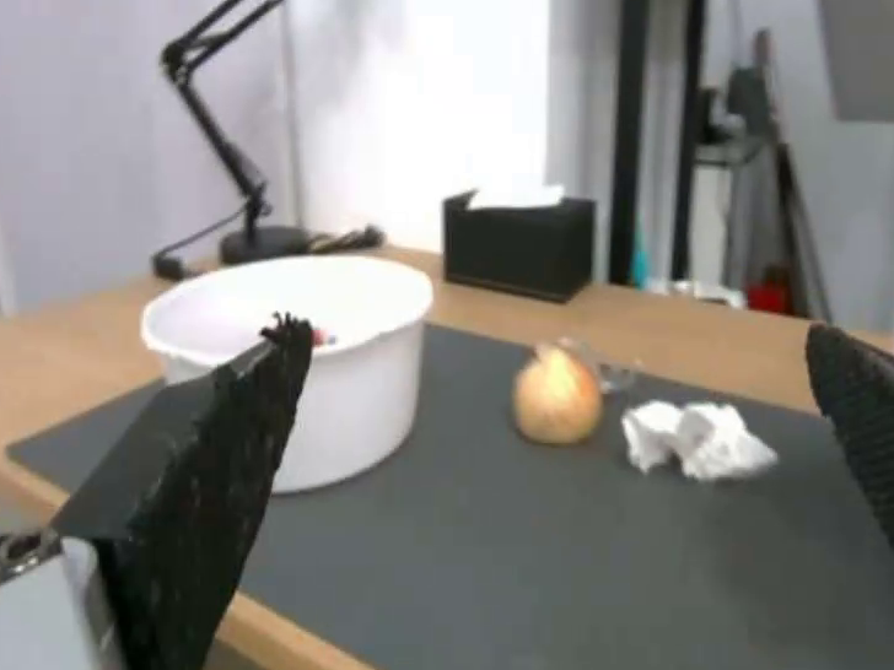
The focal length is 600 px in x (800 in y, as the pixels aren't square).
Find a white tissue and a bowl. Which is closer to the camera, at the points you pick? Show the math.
White tissue: at (710, 439), depth ≈ 46.6 cm
Bowl: at (366, 301), depth ≈ 61.1 cm
Compare the depths: 46.6 < 61.1
Closer to the camera: white tissue
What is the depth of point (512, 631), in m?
0.353
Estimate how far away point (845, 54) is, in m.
1.739
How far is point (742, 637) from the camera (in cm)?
34.7
